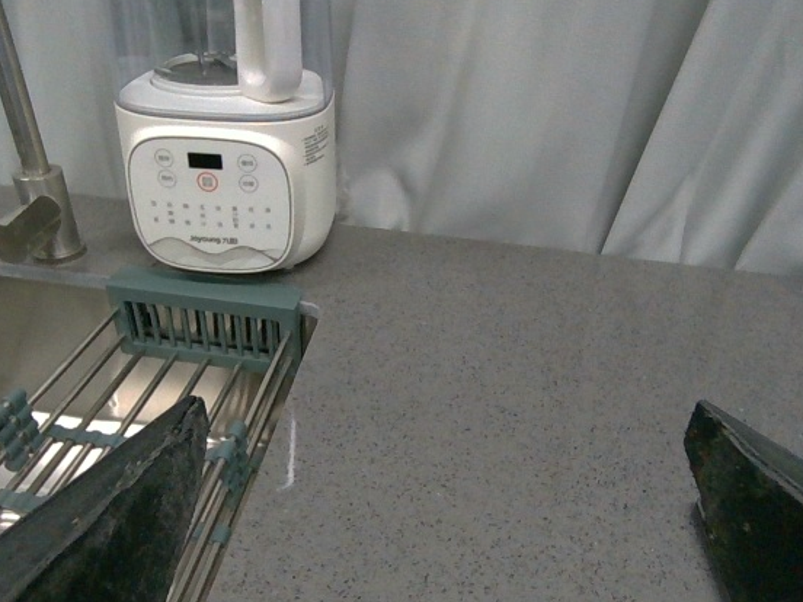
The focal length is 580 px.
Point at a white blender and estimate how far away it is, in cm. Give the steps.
Pixel: (227, 128)
Edges: (117, 113), (333, 113)
Size in the image = 333 - 117 = 216 px
Physical size: about 19.3 cm
Distance = focal length * physical size / size in the image = 580 * 19.3 / 216 = 51.8 cm
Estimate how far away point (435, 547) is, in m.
0.355
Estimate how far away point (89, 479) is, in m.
0.075
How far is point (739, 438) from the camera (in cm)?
8.6
